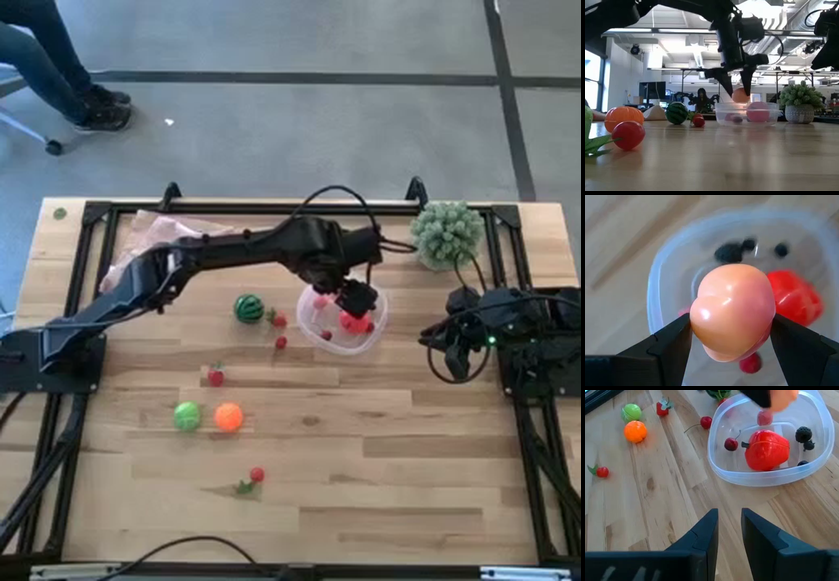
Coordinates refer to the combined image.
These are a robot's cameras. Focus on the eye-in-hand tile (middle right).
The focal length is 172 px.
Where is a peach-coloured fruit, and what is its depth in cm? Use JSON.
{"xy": [732, 311], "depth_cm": 8.3}
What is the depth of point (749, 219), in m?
0.185
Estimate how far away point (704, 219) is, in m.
0.181
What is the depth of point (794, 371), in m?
0.079
